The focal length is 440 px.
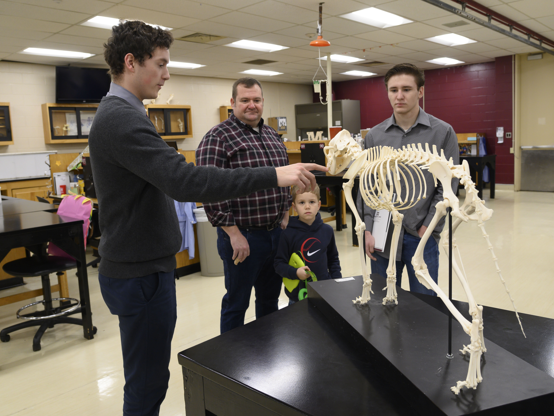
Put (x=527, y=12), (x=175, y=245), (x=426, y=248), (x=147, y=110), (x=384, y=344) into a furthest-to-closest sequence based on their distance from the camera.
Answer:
(x=147, y=110) > (x=527, y=12) > (x=426, y=248) > (x=175, y=245) > (x=384, y=344)

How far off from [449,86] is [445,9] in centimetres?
574

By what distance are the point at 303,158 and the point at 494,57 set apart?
18.0 ft

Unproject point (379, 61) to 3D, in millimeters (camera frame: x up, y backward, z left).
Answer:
(3136, -9496, -2207)

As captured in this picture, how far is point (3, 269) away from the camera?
3077 mm

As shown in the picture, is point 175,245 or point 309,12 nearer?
point 175,245

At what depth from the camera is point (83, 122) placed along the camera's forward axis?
8.33 meters

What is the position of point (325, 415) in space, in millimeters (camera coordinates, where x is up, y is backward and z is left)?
(-492, -1049, -115)

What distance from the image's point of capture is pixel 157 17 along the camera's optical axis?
5.48 meters

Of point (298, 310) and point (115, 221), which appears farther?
point (298, 310)

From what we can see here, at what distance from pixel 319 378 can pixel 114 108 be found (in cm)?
99

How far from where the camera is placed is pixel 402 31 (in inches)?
271

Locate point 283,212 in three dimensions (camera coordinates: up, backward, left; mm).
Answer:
(-24, -2312, -35)

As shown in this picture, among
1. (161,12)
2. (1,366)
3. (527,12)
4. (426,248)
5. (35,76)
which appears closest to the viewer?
(426,248)

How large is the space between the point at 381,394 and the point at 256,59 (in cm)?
822

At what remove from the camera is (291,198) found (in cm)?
236

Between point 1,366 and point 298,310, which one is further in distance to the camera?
point 1,366

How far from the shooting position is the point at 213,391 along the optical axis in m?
1.32

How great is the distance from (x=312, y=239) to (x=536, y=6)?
5.64 meters

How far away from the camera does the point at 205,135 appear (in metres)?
2.05

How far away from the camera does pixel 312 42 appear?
490cm

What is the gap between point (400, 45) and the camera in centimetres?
798

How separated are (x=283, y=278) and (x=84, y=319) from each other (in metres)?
1.55
